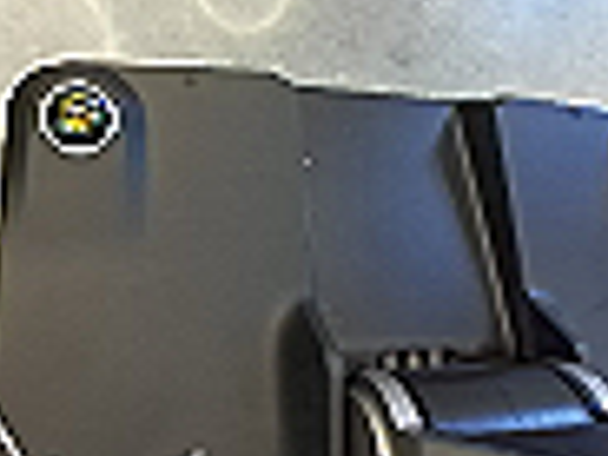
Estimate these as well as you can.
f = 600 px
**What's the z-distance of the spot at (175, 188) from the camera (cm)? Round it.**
It's roughly 45 cm from the lens.

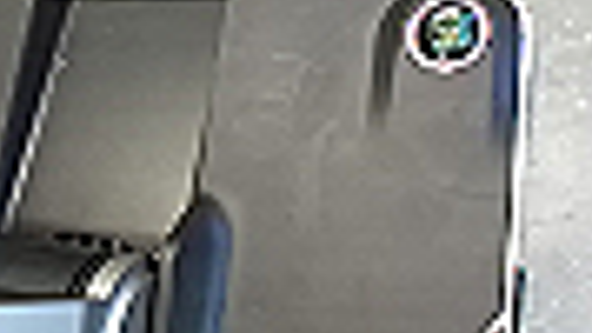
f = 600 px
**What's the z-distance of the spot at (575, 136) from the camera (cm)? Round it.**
It's roughly 67 cm from the lens.

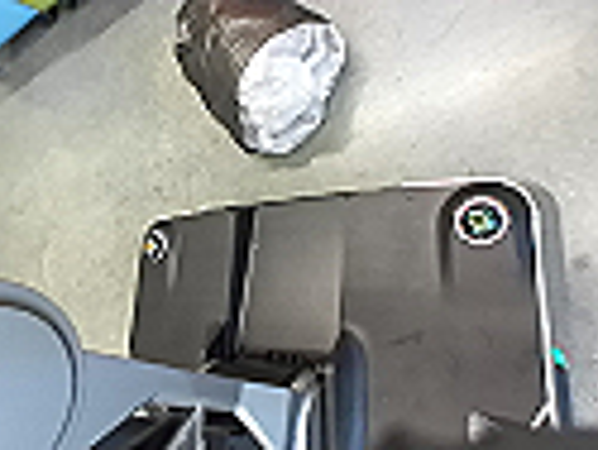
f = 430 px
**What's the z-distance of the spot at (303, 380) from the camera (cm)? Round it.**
It's roughly 50 cm from the lens.

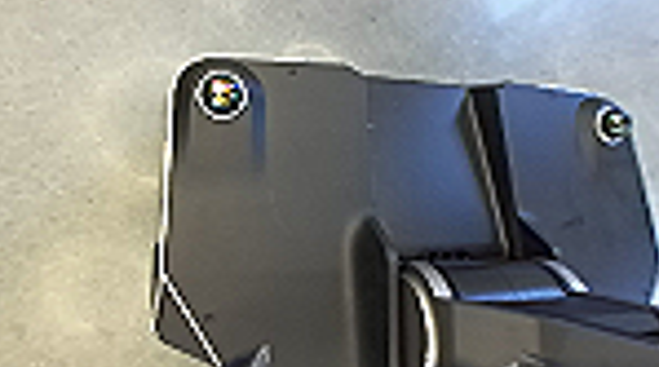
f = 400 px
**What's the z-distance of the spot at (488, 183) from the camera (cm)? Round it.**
It's roughly 55 cm from the lens.

